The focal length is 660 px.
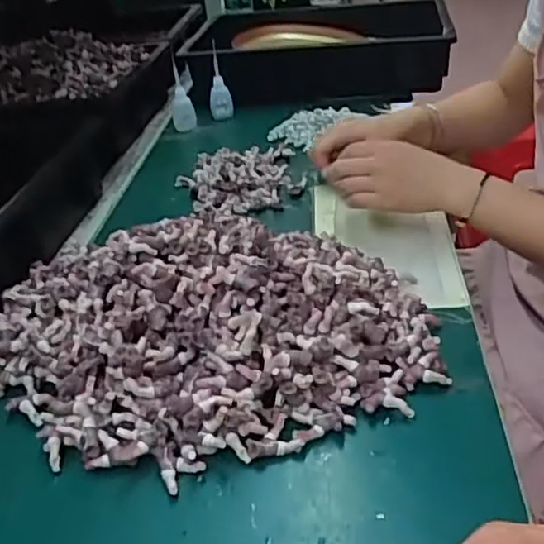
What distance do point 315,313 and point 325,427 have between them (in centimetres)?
9.2

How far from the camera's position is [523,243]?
1.960ft

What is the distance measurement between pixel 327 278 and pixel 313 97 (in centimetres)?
63.2

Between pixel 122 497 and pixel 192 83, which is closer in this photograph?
pixel 122 497

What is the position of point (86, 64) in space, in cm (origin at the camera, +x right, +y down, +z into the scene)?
(-26.3, -29.5, 94.8)

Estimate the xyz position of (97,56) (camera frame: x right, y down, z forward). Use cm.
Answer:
(-25.2, -31.2, 96.6)

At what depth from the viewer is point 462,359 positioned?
509mm

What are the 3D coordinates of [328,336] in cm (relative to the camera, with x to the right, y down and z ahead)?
(4.4, 5.0, 50.4)

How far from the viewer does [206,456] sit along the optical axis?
17.77 inches

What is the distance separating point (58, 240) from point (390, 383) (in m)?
0.417

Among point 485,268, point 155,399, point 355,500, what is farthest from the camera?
point 485,268

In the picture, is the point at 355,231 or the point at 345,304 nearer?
the point at 345,304

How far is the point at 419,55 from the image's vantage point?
1031 millimetres

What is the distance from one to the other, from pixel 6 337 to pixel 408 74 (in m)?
0.772

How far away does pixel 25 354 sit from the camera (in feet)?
1.733

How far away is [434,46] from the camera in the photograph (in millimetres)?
1018

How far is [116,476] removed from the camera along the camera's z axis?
17.68 inches

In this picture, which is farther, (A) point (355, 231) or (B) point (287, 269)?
(A) point (355, 231)

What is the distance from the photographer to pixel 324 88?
1.088 meters

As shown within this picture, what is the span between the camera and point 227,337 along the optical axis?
1.610ft

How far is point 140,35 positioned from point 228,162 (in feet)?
2.241

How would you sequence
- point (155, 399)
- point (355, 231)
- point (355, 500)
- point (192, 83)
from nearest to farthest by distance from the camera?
point (355, 500) → point (155, 399) → point (355, 231) → point (192, 83)

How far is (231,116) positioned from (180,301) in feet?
1.935
